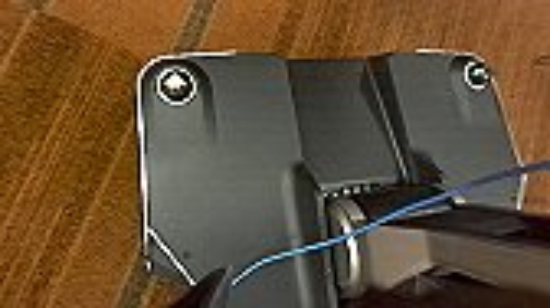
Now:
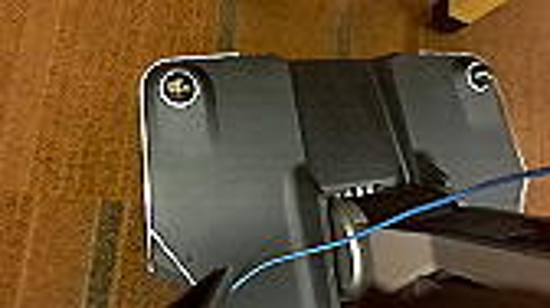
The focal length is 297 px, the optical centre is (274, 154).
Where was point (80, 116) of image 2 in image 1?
[64, 172]
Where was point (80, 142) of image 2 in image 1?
[70, 198]
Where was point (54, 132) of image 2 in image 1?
[42, 194]
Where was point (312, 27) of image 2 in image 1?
[278, 28]
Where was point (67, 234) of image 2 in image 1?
[80, 291]
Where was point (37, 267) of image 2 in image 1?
out of view
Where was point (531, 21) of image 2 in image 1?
out of view
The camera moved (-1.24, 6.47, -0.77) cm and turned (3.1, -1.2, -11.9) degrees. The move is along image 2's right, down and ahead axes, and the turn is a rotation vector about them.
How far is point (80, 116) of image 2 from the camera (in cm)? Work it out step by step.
Same point in image 1: (64, 172)
Lens distortion: small
Without the rotation = (64, 172) rotated by (-3.1, 1.2, 11.9) degrees = (72, 145)
Disparity in y = 145 - 116 = 29 px
Pixels from centre = 145 - 154 = -9 px
Depth = (focal length * move down - pixels from centre * move ahead) / disparity = (297 * 6.47 - (-9) * (-0.77)) / 29 = (1921.59 - 6.93) / 29 = 1914.66 / 29 = 66.0 cm
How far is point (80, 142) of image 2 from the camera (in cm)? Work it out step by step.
Same point in image 1: (70, 198)
Lens distortion: small
Without the rotation = (70, 198) rotated by (-3.1, 1.2, 11.9) degrees = (72, 171)
Disparity in y = 171 - 142 = 29 px
Pixels from centre = 171 - 154 = 17 px
Depth = (focal length * move down - pixels from centre * move ahead) / disparity = (297 * 6.47 - 17 * (-0.77)) / 29 = (1921.59 - (-13.09)) / 29 = 1934.68 / 29 = 66.7 cm
